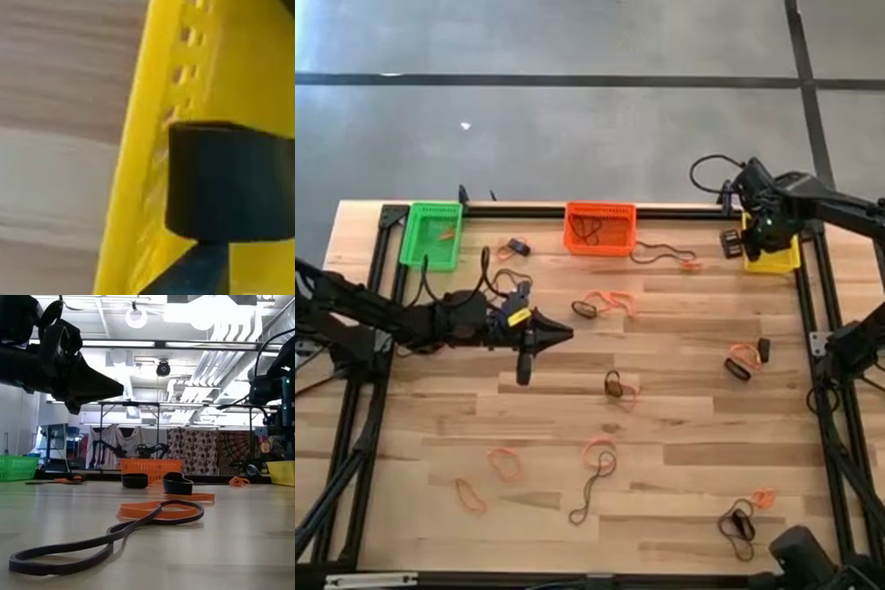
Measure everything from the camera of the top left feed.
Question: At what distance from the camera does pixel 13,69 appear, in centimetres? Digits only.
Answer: 15.1

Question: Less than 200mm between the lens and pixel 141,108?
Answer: Yes

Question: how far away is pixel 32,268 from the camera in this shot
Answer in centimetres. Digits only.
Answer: 16.0

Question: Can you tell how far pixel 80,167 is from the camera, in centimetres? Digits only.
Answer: 15.5

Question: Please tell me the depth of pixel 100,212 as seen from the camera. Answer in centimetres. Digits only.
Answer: 15.7

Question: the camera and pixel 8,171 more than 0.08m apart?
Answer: Yes

